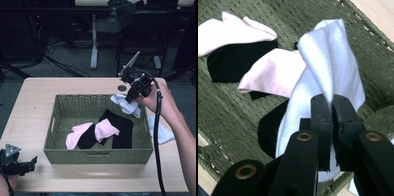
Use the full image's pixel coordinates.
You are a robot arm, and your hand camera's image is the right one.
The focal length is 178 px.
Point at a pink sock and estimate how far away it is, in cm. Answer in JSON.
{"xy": [230, 33], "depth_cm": 30.0}
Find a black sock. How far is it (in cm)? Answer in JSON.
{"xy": [233, 60], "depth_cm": 30.6}
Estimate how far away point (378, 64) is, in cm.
26.4
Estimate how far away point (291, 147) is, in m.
0.065
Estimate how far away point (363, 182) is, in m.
0.068
